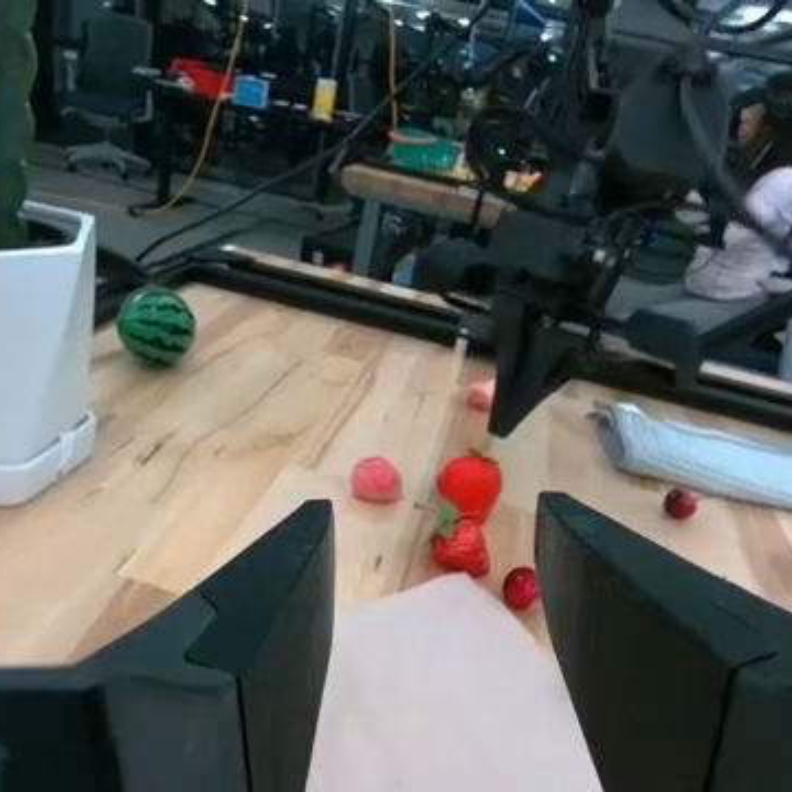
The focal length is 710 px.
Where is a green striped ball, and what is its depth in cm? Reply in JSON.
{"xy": [155, 322], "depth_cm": 55.9}
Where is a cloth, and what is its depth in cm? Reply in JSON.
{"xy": [777, 474], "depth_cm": 57.1}
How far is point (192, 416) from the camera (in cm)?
51.6
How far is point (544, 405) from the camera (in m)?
0.660
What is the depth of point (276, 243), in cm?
328.4
